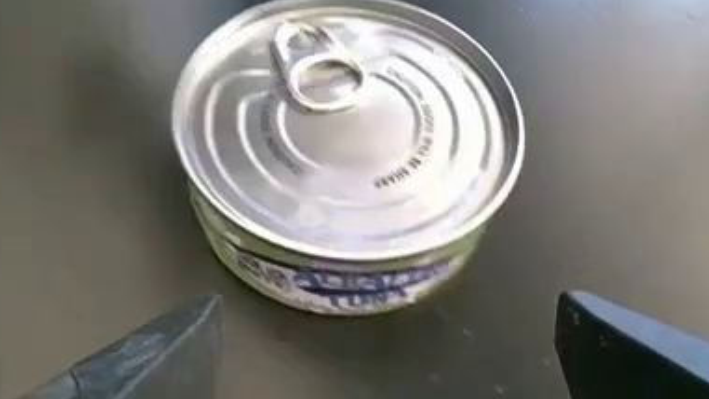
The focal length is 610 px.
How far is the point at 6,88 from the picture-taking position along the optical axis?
19.2 cm

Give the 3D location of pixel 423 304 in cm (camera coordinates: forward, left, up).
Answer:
(16.1, -1.8, -2.8)

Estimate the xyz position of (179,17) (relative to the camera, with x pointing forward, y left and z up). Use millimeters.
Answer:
(218, 63, 65)

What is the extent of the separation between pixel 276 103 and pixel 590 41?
14.3 centimetres

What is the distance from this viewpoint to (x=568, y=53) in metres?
0.223

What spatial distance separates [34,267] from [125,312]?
29 mm

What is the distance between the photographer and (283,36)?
0.488 ft

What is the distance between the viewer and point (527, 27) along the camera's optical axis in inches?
9.05

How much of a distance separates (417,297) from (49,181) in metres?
0.111

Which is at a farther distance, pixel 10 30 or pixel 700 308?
pixel 10 30

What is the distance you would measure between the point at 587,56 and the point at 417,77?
0.338 feet

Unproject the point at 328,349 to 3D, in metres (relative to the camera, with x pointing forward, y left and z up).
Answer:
(0.152, 0.007, -0.038)

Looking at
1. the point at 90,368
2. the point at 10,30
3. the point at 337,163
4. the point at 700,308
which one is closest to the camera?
the point at 90,368

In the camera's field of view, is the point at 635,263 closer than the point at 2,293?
No

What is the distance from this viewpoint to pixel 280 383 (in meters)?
0.146

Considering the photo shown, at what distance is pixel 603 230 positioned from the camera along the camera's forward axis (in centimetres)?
18.0

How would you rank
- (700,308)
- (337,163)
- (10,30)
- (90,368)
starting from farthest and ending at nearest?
(10,30), (700,308), (337,163), (90,368)

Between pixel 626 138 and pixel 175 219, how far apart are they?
14.6 cm

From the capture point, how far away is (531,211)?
0.181 meters

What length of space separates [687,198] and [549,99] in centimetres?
5.3

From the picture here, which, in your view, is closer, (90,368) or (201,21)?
(90,368)

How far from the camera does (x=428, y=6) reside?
0.762 ft

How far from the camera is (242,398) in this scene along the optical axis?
0.470ft
